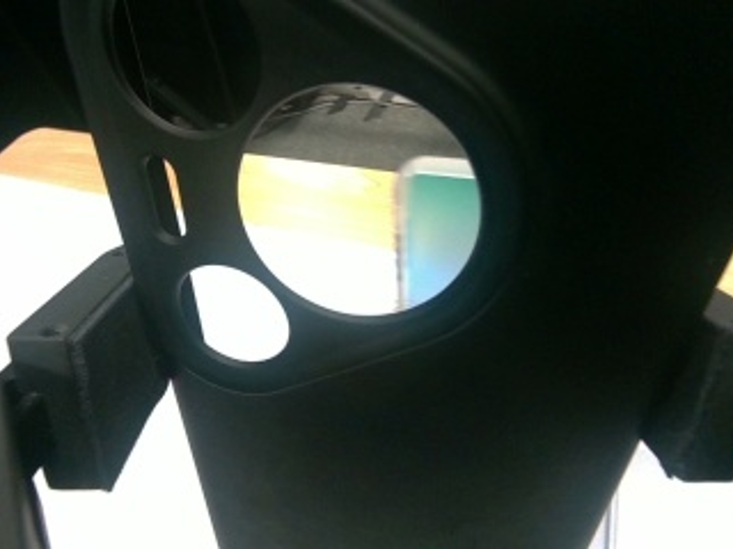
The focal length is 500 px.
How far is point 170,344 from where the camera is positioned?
3.21 inches

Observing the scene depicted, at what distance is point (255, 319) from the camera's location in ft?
1.097

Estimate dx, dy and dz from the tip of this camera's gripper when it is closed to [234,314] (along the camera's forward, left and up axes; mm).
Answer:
(226, 93, -21)

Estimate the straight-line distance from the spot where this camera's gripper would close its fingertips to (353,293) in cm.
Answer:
22.2

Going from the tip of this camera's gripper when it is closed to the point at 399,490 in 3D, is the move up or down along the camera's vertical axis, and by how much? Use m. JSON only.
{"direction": "down", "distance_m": 0.032}

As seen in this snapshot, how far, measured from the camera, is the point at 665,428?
0.082 metres

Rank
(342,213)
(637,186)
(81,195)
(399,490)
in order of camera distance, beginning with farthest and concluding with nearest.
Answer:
(81,195) > (342,213) > (399,490) > (637,186)

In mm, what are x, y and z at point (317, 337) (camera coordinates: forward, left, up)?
(77, 8, -10)

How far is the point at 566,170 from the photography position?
0.063m

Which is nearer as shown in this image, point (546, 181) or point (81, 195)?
point (546, 181)

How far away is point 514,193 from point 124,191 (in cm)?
5.6

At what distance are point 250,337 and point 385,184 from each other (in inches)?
7.20

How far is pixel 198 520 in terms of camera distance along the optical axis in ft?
0.837

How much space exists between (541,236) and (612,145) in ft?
0.045

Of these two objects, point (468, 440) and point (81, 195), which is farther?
point (81, 195)

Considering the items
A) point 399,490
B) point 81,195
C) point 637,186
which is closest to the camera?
point 637,186

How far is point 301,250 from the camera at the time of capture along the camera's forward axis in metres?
0.369

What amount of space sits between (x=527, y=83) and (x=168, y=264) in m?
0.056

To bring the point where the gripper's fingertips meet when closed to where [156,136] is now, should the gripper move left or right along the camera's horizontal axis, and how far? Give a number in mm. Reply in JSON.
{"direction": "left", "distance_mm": 31}

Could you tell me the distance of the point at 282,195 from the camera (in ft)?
1.431

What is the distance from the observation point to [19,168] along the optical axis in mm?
540

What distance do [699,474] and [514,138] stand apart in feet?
0.201

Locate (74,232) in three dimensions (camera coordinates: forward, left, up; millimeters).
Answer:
(422, 257, 37)

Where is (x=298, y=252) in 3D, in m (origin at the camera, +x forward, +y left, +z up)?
(0.368, 0.051, 0.016)

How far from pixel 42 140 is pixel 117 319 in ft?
2.083

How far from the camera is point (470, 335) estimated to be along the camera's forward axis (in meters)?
0.074
